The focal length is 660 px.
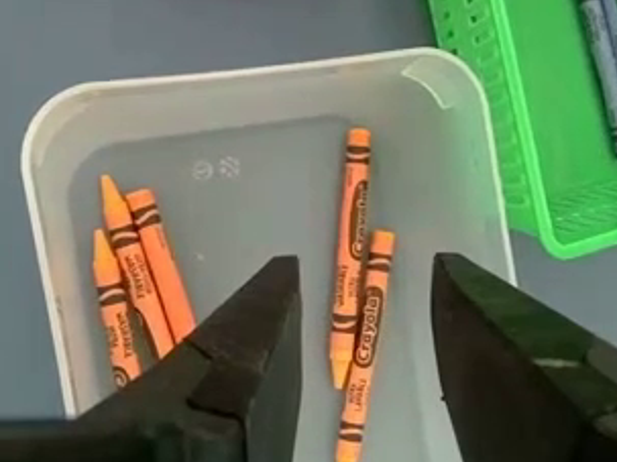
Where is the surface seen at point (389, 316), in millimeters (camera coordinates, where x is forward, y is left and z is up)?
(249, -30, -31)

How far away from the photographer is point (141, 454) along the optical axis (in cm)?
3.5

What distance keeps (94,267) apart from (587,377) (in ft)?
0.571

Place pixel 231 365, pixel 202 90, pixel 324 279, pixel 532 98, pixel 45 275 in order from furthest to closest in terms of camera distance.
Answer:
pixel 532 98, pixel 324 279, pixel 202 90, pixel 45 275, pixel 231 365

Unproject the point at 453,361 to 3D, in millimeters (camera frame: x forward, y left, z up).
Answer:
(96, -21, -18)

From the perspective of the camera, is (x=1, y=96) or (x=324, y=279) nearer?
(x=1, y=96)

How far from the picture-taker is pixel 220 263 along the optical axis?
0.230m

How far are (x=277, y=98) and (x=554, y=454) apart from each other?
15.2cm

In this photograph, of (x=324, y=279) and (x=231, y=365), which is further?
(x=324, y=279)

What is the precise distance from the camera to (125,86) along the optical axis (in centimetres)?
15.9

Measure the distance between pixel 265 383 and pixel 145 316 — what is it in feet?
0.501

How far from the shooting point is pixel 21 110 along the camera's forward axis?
0.691ft

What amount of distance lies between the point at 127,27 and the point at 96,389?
12.1cm

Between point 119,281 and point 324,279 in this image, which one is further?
point 324,279

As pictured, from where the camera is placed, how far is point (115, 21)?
8.65 inches

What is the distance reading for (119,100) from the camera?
0.171 metres

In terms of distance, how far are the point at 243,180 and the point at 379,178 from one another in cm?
5.2

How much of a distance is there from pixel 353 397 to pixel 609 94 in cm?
16.4

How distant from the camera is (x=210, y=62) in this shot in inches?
9.05

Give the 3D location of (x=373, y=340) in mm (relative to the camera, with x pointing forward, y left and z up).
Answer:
(240, -23, -39)

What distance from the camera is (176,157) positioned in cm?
22.6

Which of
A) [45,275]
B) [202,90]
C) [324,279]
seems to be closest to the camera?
[45,275]

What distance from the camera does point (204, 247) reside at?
0.750 ft
